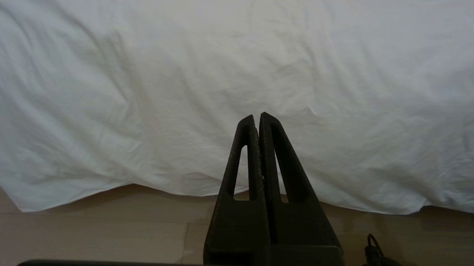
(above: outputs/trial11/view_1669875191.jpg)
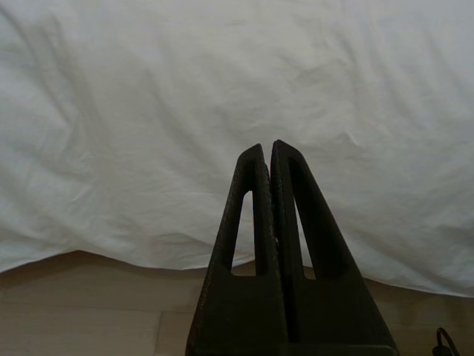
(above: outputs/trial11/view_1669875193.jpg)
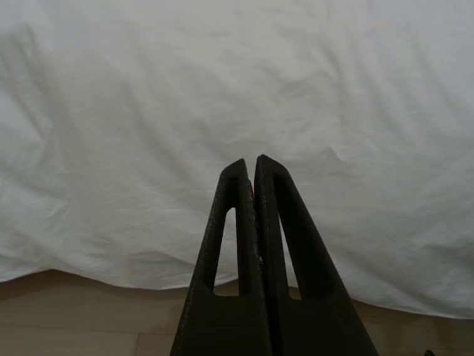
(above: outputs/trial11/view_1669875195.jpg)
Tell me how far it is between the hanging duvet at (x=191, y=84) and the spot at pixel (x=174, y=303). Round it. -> 20in
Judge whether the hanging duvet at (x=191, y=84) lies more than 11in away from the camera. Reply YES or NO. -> YES
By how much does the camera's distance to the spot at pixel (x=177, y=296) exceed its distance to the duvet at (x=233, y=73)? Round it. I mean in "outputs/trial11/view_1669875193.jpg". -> 16in
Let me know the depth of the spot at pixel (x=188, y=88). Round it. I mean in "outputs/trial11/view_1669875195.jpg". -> 15in
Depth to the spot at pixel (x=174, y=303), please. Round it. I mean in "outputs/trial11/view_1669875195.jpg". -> 31in
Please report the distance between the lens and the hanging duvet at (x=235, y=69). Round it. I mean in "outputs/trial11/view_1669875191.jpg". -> 15in
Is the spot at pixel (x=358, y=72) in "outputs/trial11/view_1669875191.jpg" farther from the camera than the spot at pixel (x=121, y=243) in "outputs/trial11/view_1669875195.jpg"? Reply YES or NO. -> NO
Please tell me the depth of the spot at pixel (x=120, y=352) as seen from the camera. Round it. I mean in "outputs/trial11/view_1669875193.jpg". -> 29in
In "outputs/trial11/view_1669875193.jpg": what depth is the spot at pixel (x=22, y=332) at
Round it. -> 29in
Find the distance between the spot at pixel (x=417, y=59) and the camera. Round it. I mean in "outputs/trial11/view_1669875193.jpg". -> 15in
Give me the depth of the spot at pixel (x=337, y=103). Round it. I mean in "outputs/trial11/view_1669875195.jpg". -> 16in
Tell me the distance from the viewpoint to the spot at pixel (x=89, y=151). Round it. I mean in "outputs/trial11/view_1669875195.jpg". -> 17in
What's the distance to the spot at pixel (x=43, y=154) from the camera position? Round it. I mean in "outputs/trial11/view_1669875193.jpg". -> 18in
